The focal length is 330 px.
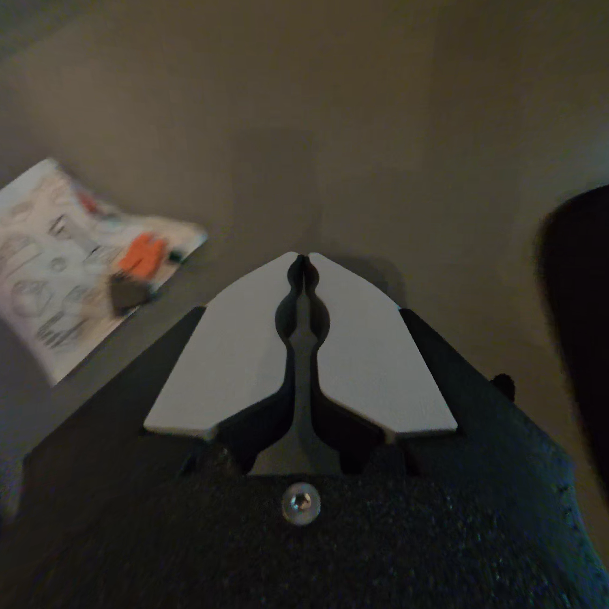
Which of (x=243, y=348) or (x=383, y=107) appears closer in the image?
(x=243, y=348)

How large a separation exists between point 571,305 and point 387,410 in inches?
5.51

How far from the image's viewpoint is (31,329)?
161mm

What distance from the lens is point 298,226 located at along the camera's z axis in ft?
0.58

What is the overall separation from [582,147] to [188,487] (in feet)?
0.80

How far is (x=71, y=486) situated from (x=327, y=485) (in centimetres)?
4.2

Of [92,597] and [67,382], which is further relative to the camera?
[67,382]

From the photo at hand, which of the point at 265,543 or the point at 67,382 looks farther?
the point at 67,382

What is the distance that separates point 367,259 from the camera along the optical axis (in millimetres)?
173

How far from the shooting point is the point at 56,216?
0.17 meters

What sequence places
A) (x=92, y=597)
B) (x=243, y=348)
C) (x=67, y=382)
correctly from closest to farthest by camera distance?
(x=92, y=597), (x=243, y=348), (x=67, y=382)

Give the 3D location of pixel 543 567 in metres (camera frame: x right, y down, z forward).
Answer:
(0.032, 0.035, 0.046)

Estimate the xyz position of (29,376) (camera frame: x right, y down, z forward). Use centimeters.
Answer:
(-13.9, 3.6, 17.0)

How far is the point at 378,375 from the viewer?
77mm

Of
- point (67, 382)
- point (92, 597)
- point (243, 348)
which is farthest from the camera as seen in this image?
point (67, 382)

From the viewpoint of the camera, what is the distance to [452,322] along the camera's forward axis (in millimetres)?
166

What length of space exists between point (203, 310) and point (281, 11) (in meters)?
0.22

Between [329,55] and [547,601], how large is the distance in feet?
0.81

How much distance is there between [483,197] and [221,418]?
17.9cm

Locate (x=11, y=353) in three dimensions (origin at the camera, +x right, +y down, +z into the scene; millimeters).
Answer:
(-152, 25, 173)

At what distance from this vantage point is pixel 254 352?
0.08 metres

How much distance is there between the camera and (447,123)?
0.603 ft

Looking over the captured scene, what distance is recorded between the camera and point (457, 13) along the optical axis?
0.20 meters
